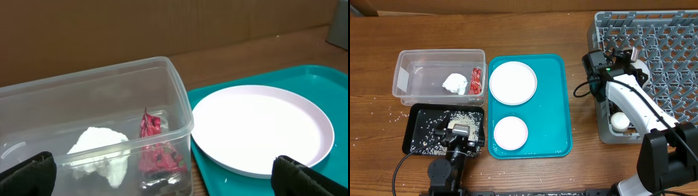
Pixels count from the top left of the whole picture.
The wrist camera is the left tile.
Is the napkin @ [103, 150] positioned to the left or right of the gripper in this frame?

left

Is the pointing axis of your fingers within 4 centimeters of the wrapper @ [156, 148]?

No.

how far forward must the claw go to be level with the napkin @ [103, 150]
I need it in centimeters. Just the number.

8.3

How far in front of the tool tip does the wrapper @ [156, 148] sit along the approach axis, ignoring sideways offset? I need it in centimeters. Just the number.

8.9

